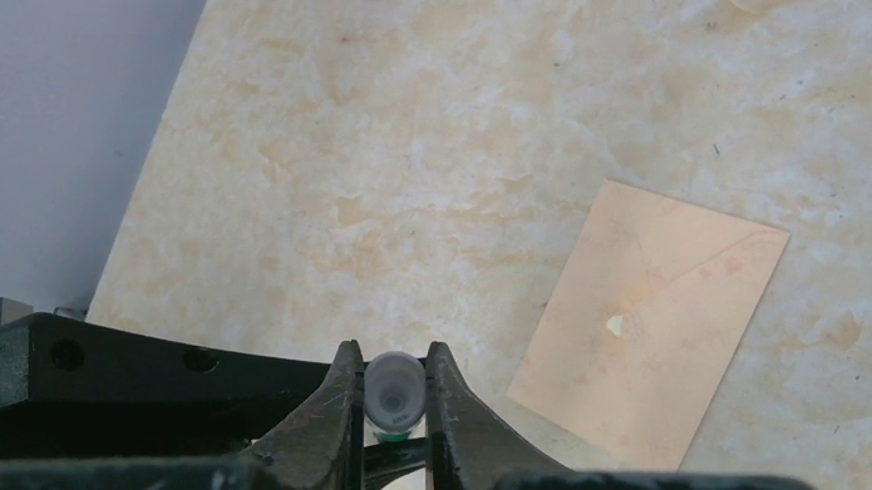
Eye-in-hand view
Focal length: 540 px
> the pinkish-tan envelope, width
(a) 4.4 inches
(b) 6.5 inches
a
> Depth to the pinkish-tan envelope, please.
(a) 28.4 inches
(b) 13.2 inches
b
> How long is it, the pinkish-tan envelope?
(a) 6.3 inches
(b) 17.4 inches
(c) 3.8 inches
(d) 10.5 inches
a
